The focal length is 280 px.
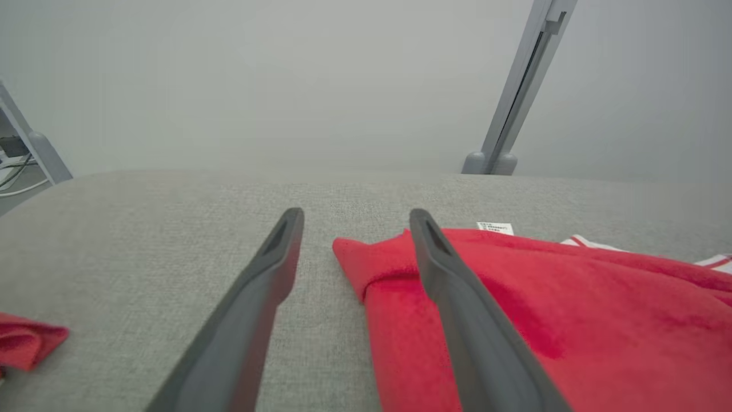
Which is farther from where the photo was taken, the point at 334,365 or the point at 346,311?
the point at 346,311

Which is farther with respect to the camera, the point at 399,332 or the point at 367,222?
the point at 367,222

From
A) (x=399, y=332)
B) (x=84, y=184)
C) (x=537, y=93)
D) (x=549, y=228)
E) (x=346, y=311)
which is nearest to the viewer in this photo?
(x=399, y=332)

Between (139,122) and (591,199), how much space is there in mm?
760

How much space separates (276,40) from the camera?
45.9cm

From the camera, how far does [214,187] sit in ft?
0.896

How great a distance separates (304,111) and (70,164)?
59.7cm

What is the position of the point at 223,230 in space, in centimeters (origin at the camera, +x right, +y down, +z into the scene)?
(-11.3, 2.6, 22.3)

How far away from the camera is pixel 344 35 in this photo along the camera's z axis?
17.96 inches

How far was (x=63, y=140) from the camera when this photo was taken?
0.589m

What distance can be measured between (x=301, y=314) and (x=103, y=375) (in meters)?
0.103

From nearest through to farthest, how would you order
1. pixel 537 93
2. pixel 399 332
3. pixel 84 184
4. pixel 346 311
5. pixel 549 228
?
pixel 399 332
pixel 346 311
pixel 549 228
pixel 84 184
pixel 537 93

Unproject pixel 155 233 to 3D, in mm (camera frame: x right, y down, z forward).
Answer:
(-165, 28, 217)

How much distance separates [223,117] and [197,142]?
9.6 centimetres

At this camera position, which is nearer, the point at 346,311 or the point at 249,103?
the point at 346,311

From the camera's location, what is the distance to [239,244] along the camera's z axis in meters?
0.210

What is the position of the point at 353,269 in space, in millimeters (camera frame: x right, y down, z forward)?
(-7, 44, 172)

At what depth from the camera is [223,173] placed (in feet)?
0.977

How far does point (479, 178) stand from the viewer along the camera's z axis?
311 millimetres

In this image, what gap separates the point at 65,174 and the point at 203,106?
0.438 m

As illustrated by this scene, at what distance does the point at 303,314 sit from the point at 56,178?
85.9cm

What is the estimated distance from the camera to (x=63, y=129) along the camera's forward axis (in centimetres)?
56.9

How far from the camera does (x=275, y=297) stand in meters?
0.076
